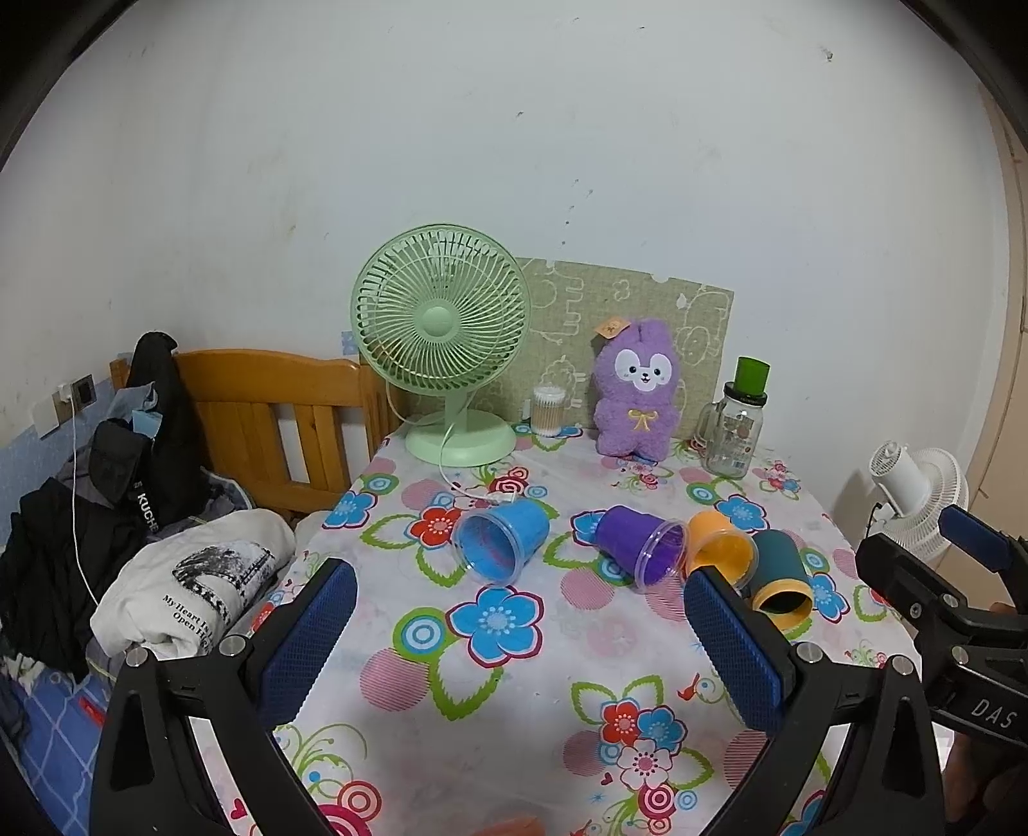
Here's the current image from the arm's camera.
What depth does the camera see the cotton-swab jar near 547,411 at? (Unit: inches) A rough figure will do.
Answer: ~26 inches.
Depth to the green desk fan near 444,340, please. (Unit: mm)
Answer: ~441 millimeters.
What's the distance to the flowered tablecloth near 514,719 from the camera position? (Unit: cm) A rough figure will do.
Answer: ~24 centimeters.
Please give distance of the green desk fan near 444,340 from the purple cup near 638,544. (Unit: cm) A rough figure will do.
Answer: ~31 centimeters.
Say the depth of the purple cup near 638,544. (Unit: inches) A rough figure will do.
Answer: ~14 inches.
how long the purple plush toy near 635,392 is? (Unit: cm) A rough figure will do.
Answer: ~22 centimeters.
